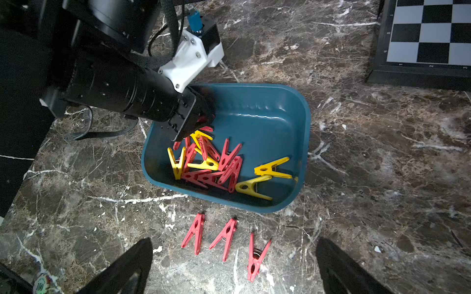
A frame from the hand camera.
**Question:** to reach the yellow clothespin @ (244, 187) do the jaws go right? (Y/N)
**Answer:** Y

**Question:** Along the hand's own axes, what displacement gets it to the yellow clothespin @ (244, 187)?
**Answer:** right: 16 millimeters, then down: 76 millimeters, then forward: 147 millimeters

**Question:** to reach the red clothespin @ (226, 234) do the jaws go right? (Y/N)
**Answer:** N

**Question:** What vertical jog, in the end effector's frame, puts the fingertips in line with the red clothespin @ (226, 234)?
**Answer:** down: 126 millimeters

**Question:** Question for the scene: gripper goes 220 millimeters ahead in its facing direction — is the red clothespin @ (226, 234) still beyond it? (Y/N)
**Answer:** N

